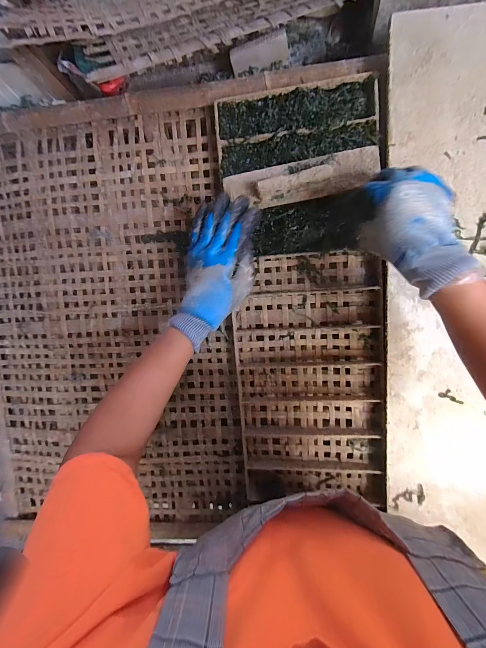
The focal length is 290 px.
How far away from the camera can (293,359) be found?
1.618 ft

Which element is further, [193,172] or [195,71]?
[195,71]

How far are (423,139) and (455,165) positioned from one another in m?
0.056

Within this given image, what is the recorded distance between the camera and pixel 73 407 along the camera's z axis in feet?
1.729

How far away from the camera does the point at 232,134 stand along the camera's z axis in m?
0.413

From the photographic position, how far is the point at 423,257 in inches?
11.67

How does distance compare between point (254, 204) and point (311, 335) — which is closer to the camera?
point (254, 204)

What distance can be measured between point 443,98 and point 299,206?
224 millimetres

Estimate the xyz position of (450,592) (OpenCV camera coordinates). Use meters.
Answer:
(0.128, 0.165, 0.199)

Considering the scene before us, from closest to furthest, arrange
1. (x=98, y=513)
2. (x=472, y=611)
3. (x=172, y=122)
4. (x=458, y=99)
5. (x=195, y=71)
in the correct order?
(x=472, y=611) < (x=98, y=513) < (x=458, y=99) < (x=172, y=122) < (x=195, y=71)

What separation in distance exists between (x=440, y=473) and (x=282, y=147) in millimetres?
552

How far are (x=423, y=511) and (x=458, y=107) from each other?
0.595 metres

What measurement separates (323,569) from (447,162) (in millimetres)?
482

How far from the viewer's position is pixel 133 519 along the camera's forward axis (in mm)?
258

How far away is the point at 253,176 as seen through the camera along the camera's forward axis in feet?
1.340

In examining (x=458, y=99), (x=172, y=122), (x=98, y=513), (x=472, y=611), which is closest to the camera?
(x=472, y=611)

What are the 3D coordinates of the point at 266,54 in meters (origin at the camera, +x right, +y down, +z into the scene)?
(0.039, -0.464, 0.460)

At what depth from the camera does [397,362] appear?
446 mm

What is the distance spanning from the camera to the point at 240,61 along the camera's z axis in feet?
1.534

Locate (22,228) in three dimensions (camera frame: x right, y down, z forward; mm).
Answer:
(-397, -173, 479)

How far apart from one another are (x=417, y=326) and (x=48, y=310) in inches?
24.08

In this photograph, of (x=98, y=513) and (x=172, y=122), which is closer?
(x=98, y=513)

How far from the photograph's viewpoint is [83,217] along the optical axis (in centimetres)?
46.7
